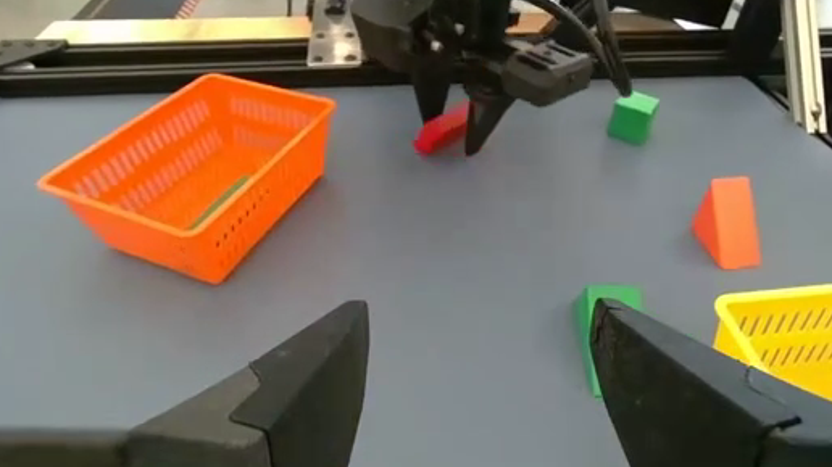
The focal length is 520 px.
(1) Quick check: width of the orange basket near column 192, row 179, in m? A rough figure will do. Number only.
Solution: 0.15
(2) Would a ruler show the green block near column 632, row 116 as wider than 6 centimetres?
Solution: no
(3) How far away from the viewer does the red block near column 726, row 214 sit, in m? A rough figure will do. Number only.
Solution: 0.33
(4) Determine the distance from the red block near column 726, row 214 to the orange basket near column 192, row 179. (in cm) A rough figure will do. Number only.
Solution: 37
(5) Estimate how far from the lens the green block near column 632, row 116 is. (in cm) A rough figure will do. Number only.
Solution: 43
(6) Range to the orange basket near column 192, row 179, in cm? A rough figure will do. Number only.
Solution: 39
